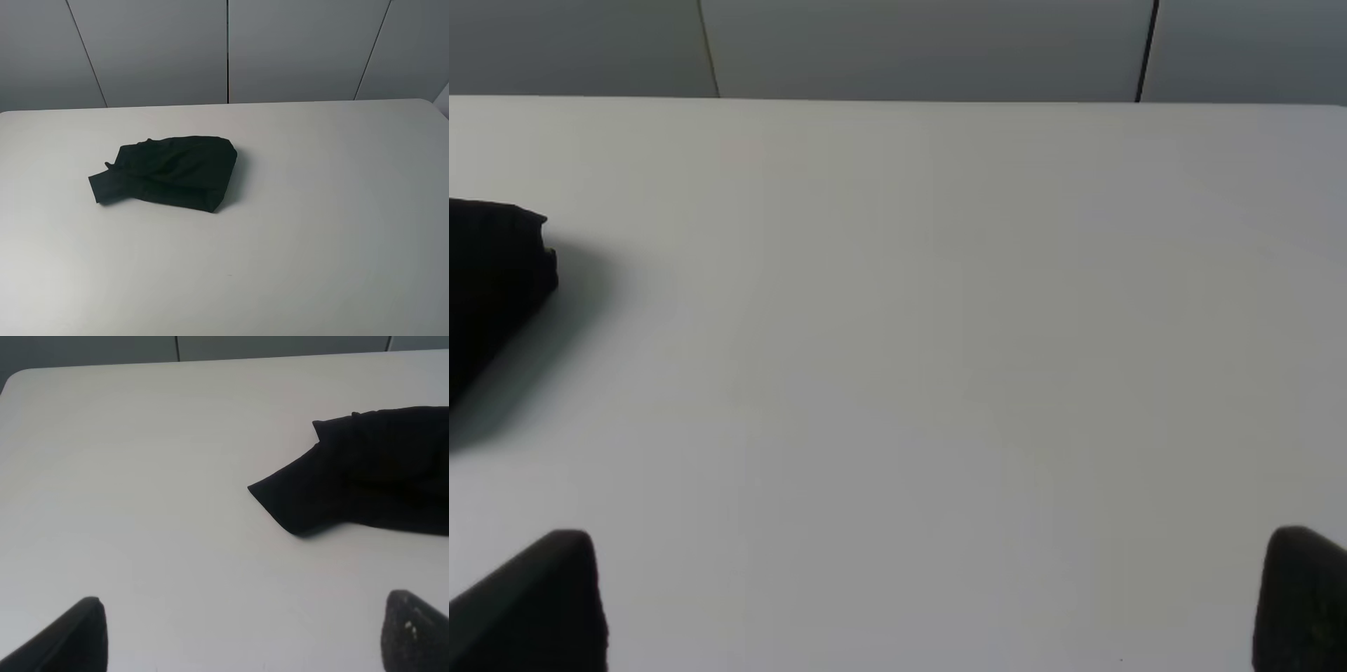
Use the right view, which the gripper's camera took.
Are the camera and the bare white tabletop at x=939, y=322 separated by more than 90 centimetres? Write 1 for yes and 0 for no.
0
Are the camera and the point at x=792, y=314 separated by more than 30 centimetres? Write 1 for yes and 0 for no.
1
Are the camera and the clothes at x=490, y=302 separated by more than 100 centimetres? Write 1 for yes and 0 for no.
0
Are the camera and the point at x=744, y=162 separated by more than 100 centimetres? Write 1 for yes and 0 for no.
0
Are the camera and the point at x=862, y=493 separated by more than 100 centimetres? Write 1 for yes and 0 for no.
0
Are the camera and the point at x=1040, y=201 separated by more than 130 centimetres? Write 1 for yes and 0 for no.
0
